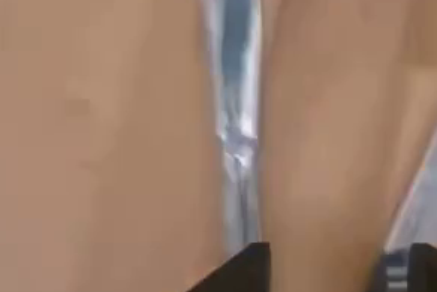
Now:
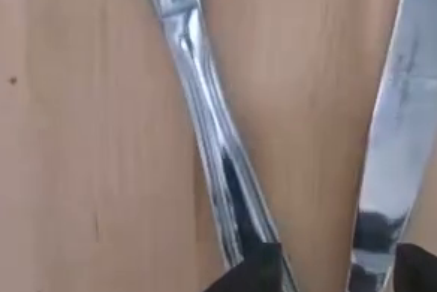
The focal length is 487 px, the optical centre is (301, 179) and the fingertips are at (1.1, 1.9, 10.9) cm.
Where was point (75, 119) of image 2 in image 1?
[130, 205]
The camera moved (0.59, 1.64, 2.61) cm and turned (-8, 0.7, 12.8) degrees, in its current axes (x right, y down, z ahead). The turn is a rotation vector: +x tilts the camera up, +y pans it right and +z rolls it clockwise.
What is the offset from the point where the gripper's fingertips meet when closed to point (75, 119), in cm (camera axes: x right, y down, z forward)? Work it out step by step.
Same point in image 1: (130, 205)
Lens distortion: small
Without the rotation = (130, 205) rotated by (8, -0.7, -12.8) degrees = (126, 175)
Disparity in y = 175 - 119 = 56 px
Pixels from centre = 175 - 179 = -4 px
Depth = (focal length * move down - pixels from centre * move ahead) / disparity = (487 * 1.64 - (-4) * 2.61) / 56 = (798.68 - (-10.44)) / 56 = 809.12 / 56 = 14.4 cm
Right of the camera = (x - centre x) * depth / focal length = (75 - 301) * 14.4 / 487 = -6.7 cm
Down from the camera = (y - centre y) * depth / focal length = (119 - 179) * 14.4 / 487 = -1.8 cm
From the fingertips = (right, down, depth) - fingertips = (-6.7, -1.8, 14.4) - (1.1, 1.9, 10.9) = (-7.8, -3.7, 3.5) cm
Between the fingers? no
